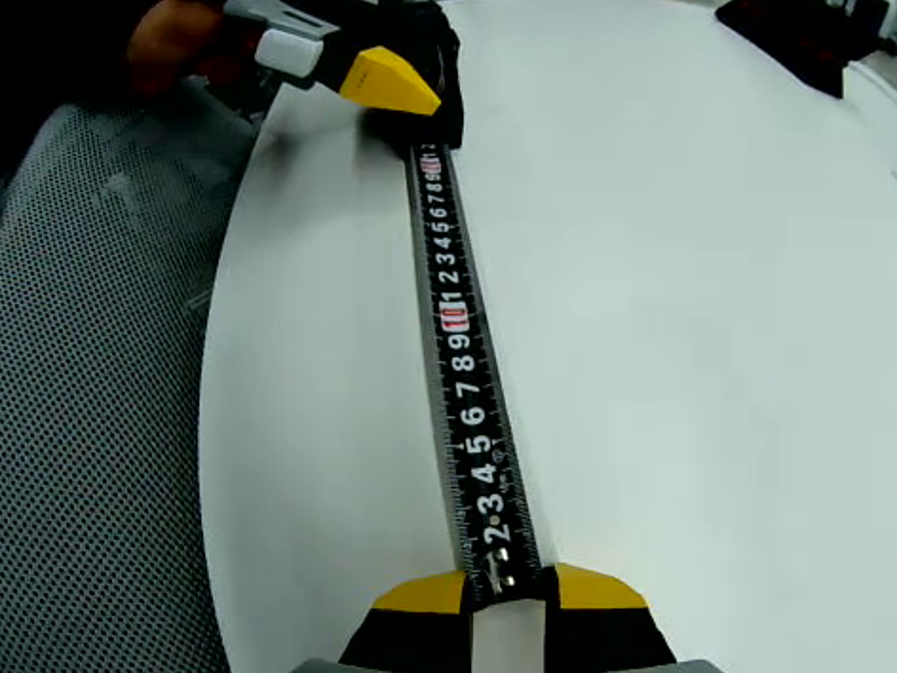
Let's figure out how wide the black tape measure seen at (481, 480) is. Give it in centimeters. Round it. Answer: 2
Please tell me the depth of the black tape measure seen at (481, 480) as seen from the camera. Give it in centimeters. Round it. Answer: 12
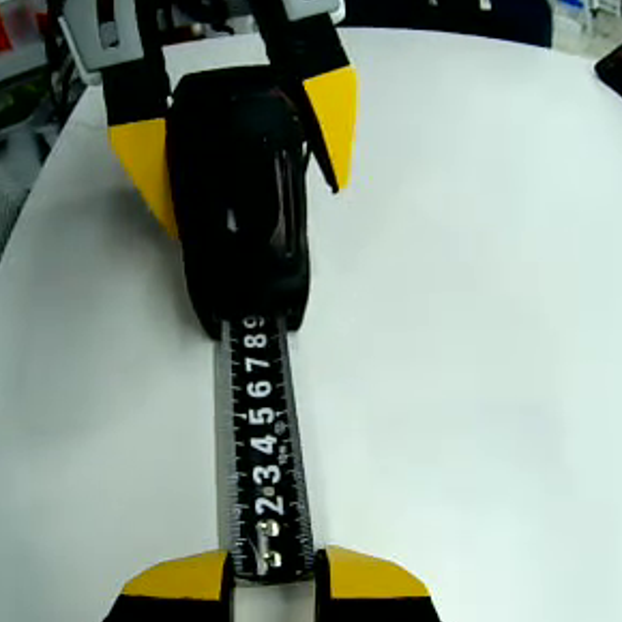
Let's figure out how wide the tape measure seen at (267, 490) is. Give it in centimeters. Round it. Answer: 2
Please tell me the depth of the tape measure seen at (267, 490) as seen from the camera. Give it in centimeters. Round it. Answer: 13
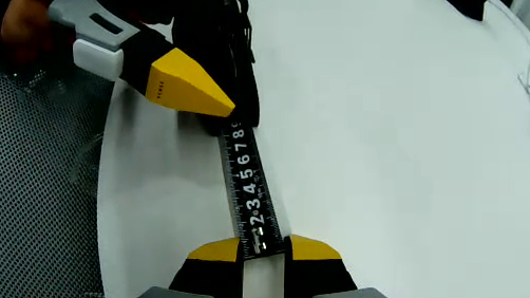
Please tell me the depth of the tape measure seen at (253, 213) as seen from the camera. Give it in centimeters. Round it. Answer: 11
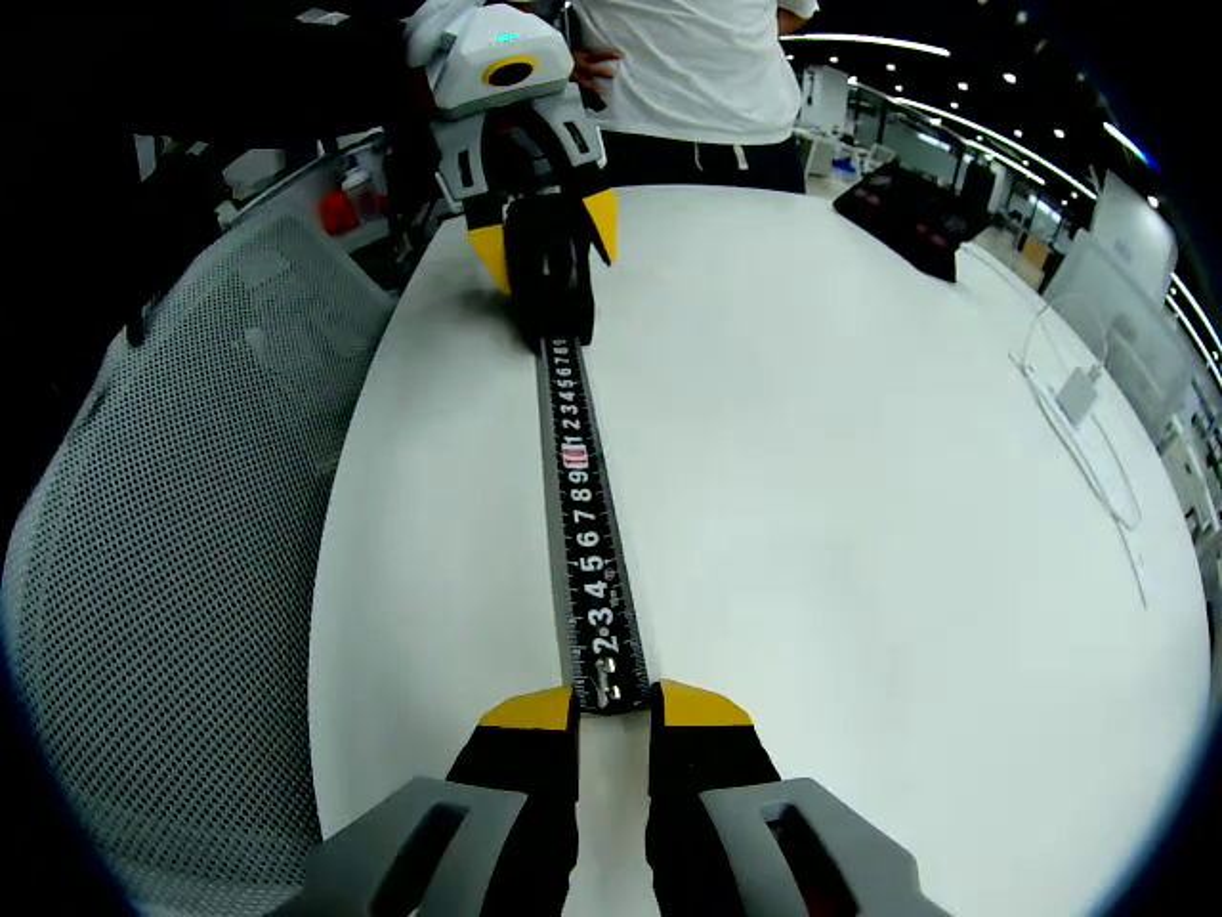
Please tell me the depth of the tape measure seen at (608, 673) as seen from the camera. Give it in centimeters. Round it. Answer: 12
